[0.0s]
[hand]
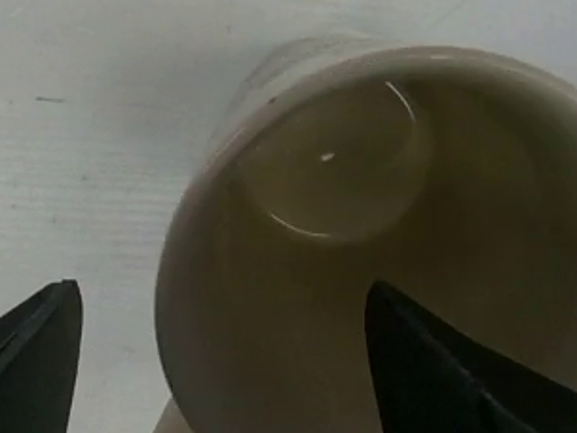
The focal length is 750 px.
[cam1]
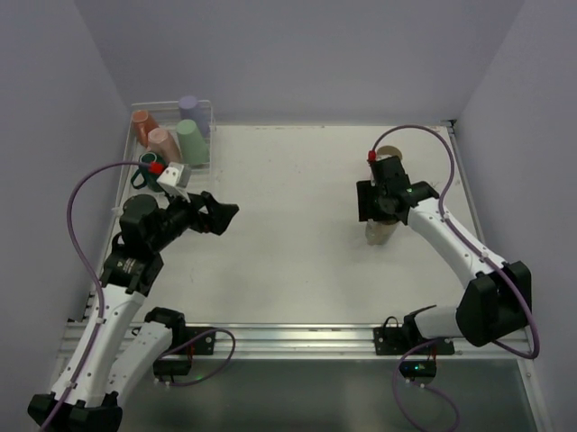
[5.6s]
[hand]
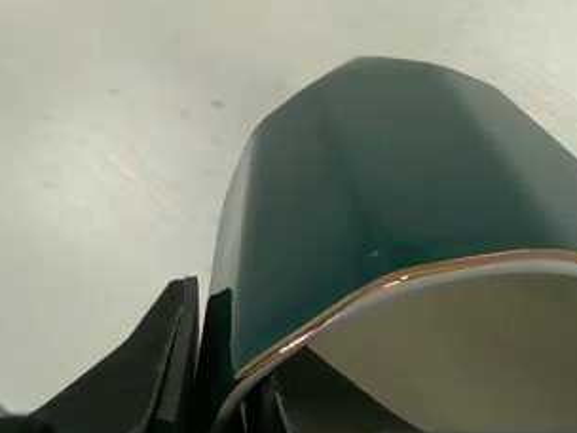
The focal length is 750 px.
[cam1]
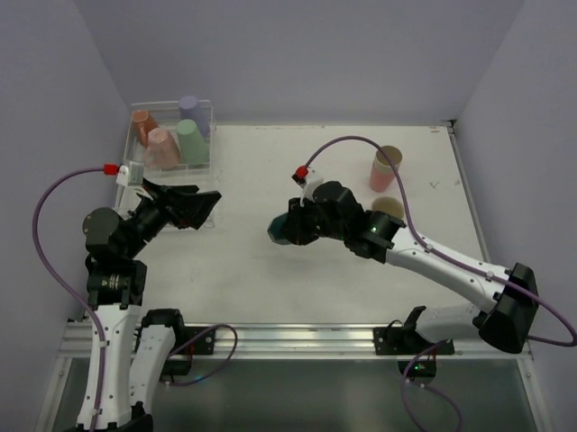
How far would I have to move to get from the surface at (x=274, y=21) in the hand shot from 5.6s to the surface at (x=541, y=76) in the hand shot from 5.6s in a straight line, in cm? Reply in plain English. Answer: I'd say 11.7 centimeters.
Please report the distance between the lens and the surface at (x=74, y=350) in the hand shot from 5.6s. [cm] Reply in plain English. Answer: 36.3 centimeters from the camera.
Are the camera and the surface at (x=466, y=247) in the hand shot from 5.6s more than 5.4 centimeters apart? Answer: yep
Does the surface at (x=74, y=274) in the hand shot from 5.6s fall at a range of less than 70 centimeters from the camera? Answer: yep
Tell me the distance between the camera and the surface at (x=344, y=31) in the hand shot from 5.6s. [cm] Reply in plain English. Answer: Looks like 33.1 centimeters.
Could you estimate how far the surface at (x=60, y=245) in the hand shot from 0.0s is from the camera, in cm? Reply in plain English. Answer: The surface at (x=60, y=245) in the hand shot from 0.0s sits about 26.7 centimeters away.
